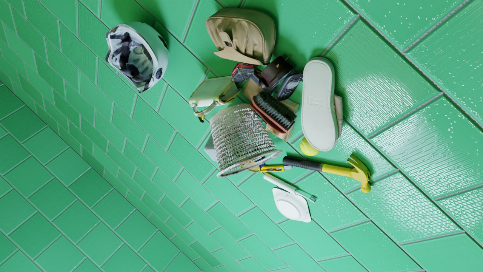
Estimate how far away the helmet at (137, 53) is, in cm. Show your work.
Edge pixels: (109, 30), (161, 78)
Physical span parallel to the image plane ≈ 24.8 cm
Span in the image = √((161 − 109)² + (78 − 30)²) = 71 px
Focal length ≈ 350 px
Depth = focal length × physical span / span in the image = 350 × 24.8 / 71 = 122.3 cm
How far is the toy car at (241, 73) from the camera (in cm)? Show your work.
Edge pixels: (231, 72), (254, 72)
Physical span parallel to the image plane ≈ 6.8 cm
Span in the image = 254 − 231 = 23 px
Depth = focal length × physical span / span in the image = 350 × 6.8 / 23 = 103.5 cm
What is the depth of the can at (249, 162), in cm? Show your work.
Edge pixels: (238, 165), (265, 157)
Physical span parallel to the image plane ≈ 11.0 cm
Span in the image = √((265 − 238)² + (165 − 157)²) = 28 px
Depth = focal length × physical span / span in the image = 350 × 11.0 / 28 = 137.5 cm
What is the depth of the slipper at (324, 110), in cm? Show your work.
Edge pixels: (322, 57), (322, 151)
Physical span parallel to the image plane ≈ 25.8 cm
Span in the image = 151 − 57 = 94 px
Depth = focal length × physical span / span in the image = 350 × 25.8 / 94 = 96.1 cm
